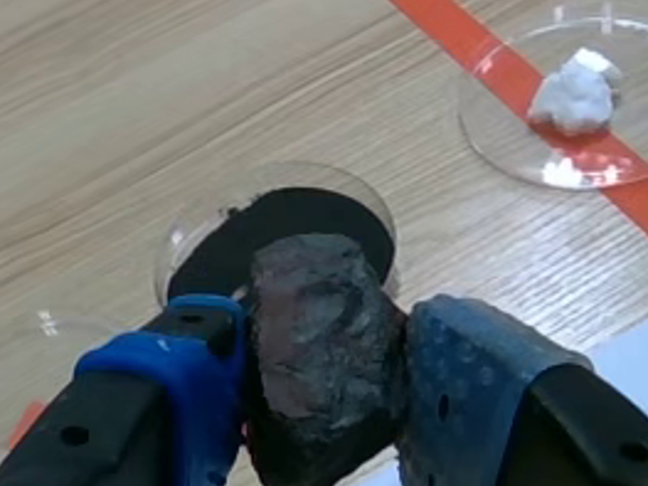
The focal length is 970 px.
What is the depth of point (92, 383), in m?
0.117
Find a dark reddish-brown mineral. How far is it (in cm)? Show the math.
Location: (324, 403)
Edges: (252, 367), (402, 367)
Size in pixels = 402 - 252 = 150 px
True size ≈ 2.2 cm
Depth = focal length × true size / size in pixels = 970 × 2.2 / 150 = 14.2 cm
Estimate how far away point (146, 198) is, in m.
0.396
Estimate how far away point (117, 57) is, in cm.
45.5
